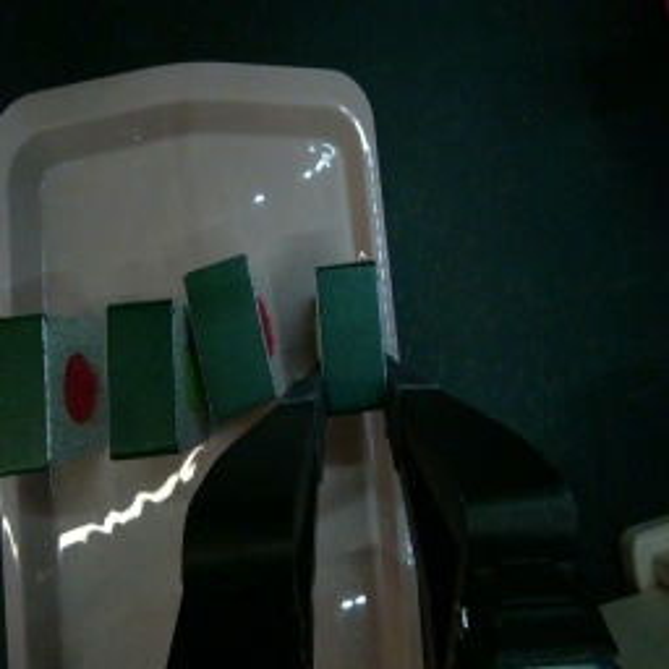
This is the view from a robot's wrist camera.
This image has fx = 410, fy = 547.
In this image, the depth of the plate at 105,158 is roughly 167 mm.
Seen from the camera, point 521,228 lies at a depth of 187 mm.
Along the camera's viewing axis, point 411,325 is 177 mm out.
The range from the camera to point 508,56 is 195 mm.
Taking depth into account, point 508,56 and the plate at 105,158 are 185 mm apart.
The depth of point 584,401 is 183 mm.
